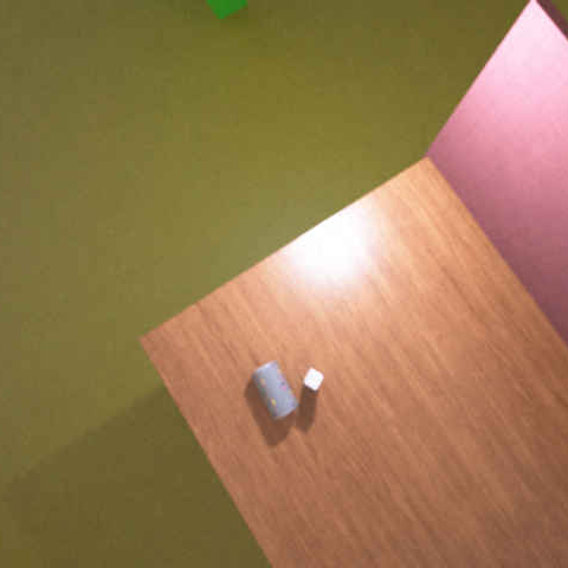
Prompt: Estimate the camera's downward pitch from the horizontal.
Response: Approximately 82 deg.

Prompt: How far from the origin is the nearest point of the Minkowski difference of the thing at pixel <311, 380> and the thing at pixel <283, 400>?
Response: Approximately 3.8 centimeters.

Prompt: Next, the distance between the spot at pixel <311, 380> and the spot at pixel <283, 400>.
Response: Approximately 8.5 centimeters.

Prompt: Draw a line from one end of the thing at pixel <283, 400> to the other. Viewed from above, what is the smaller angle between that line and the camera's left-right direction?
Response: Approximately 62 deg.

